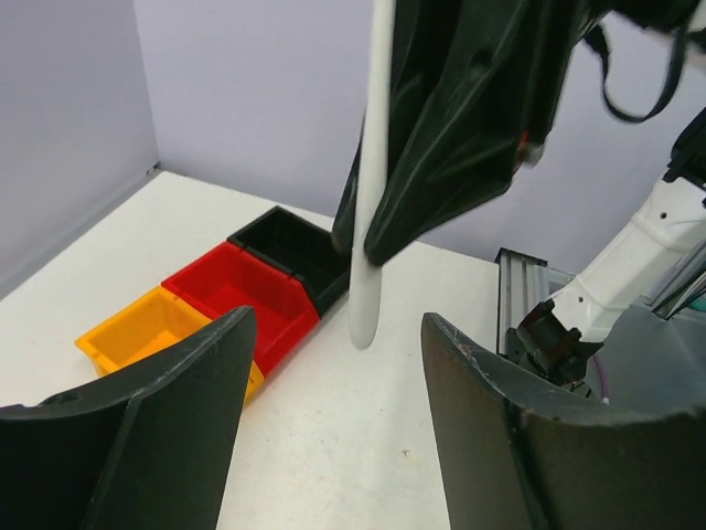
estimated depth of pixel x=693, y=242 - 16.7 in
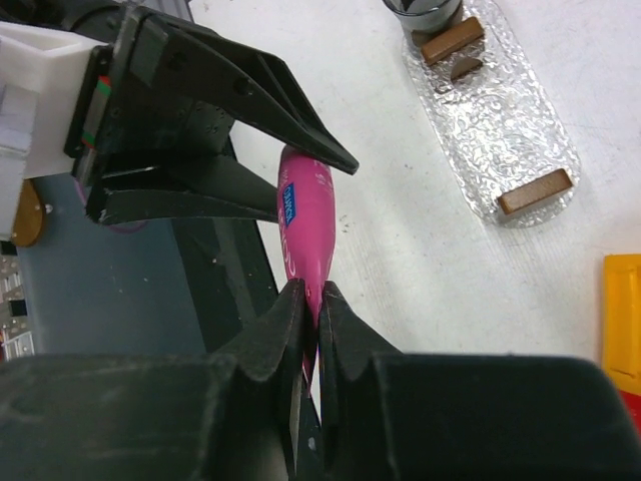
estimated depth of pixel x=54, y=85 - 5.7 in
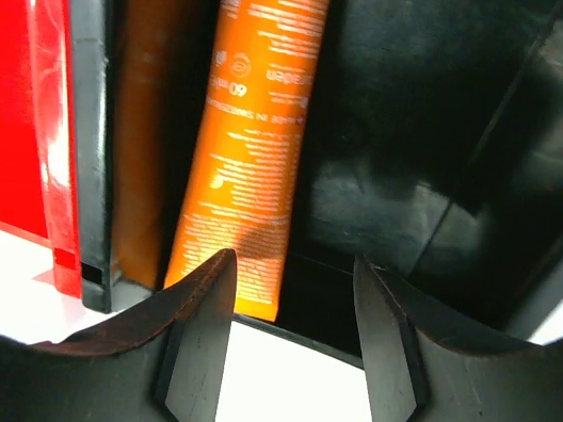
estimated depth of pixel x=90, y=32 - 3.6 in
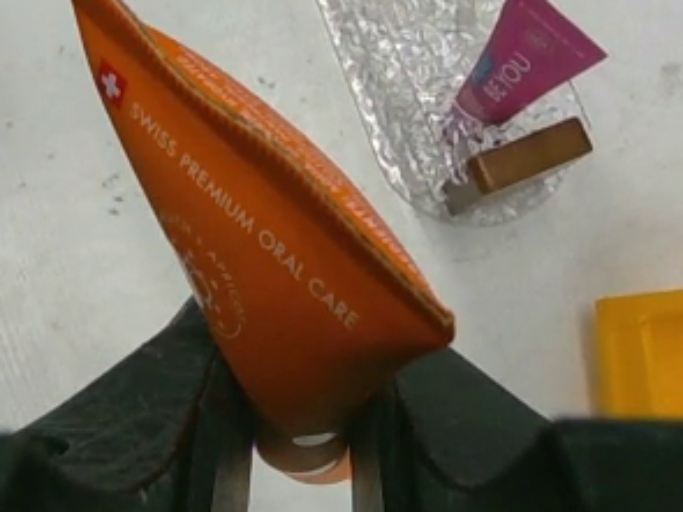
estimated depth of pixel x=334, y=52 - 20.1 in
